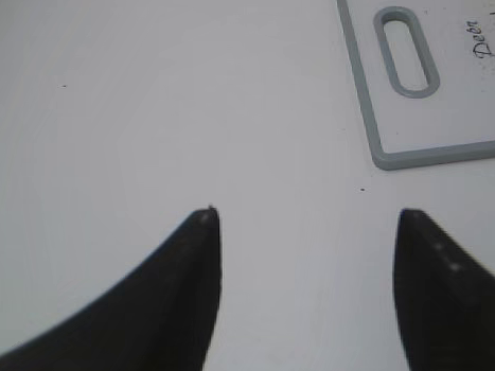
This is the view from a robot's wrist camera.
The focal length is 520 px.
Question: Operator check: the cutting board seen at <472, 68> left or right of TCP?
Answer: right

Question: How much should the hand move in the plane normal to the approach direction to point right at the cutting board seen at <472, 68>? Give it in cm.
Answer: 14.1 right, 4.6 down

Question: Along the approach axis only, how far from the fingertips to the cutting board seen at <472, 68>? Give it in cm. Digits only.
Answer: 31.9

